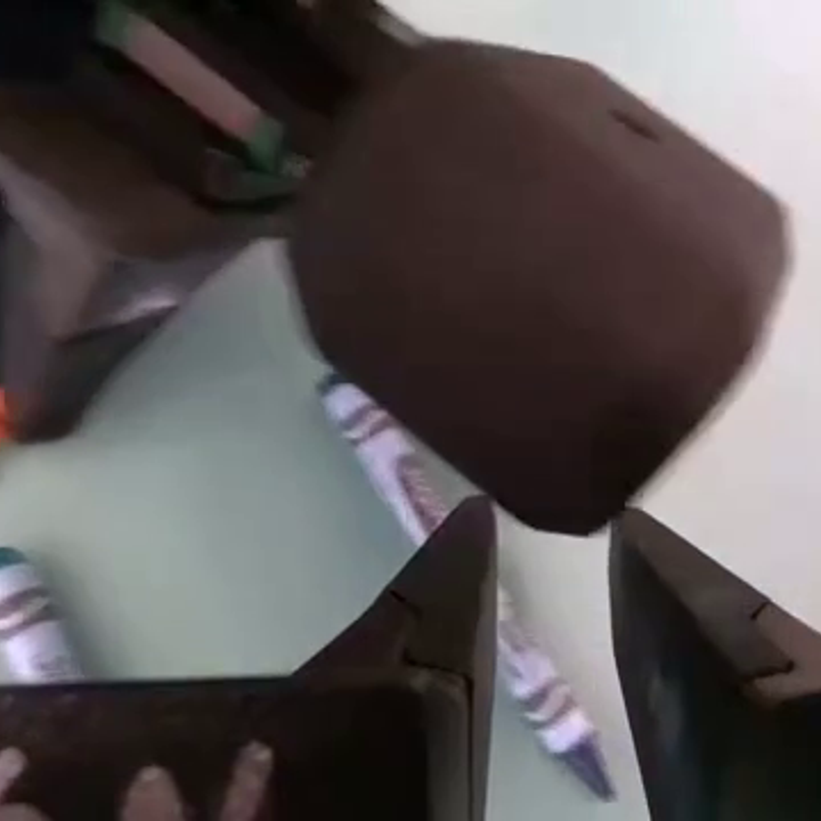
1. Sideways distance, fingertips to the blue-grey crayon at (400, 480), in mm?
Left: 28 millimetres
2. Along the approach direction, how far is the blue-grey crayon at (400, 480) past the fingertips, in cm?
Approximately 3.2 centimetres
